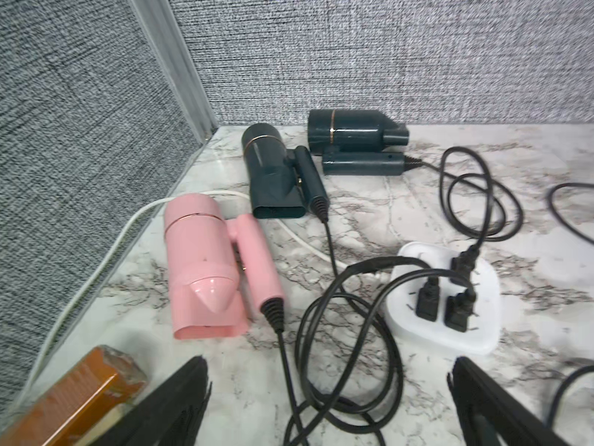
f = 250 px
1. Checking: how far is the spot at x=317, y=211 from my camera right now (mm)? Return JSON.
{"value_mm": 319}
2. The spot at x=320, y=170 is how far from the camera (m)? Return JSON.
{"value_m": 0.393}
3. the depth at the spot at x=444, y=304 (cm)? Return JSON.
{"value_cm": 20.8}
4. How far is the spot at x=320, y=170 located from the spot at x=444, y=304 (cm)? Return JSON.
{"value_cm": 25.2}
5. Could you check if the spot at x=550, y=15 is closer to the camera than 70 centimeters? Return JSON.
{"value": true}
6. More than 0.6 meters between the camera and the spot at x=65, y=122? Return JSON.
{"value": false}
